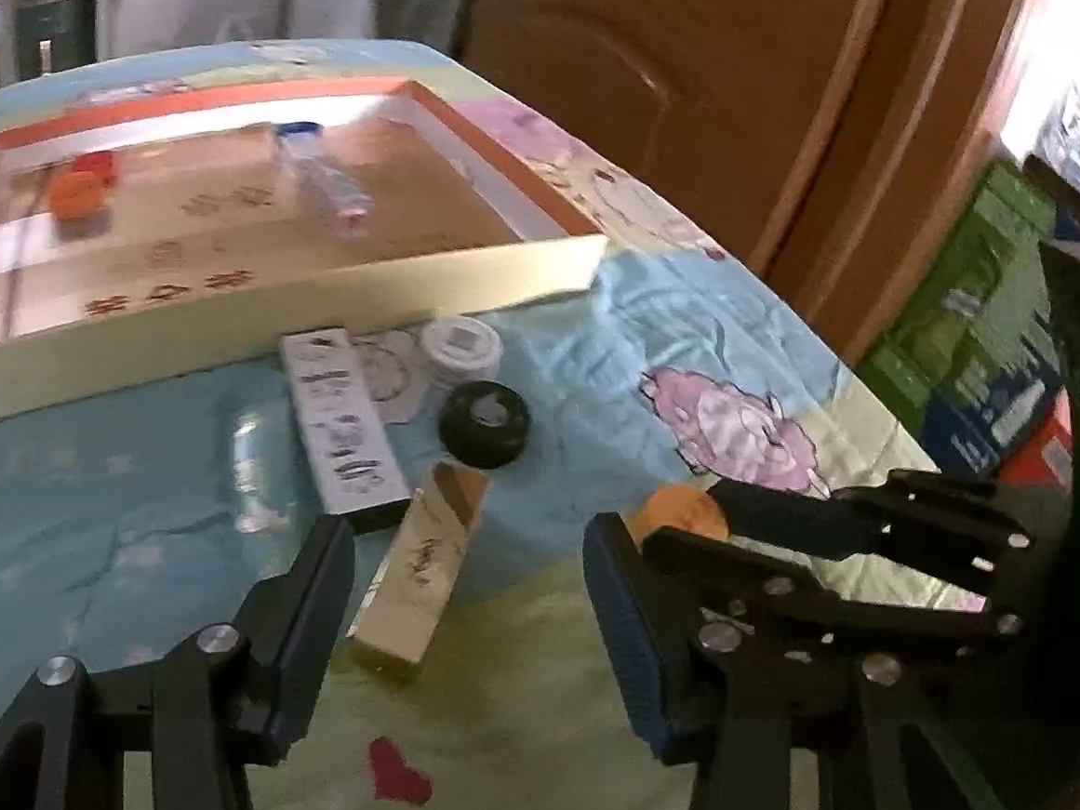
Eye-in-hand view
**Question:** what's the real distance the brown door located at (713, 9) to the shallow orange-rimmed cardboard tray located at (257, 325)
I need it in millimeters.
**Answer:** Around 671 mm

**Question:** The white printed box width? I need it in millimeters.
**Answer:** Around 25 mm

**Question:** what's the real distance the tan wooden block located at (429, 572) to the black round lid located at (485, 425)
I need it in millimeters.
**Answer:** Around 58 mm

**Question:** Length of the straight line joining the white round jar located at (461, 351) and the white printed box located at (342, 430)? I need it in millimeters.
**Answer:** Around 55 mm

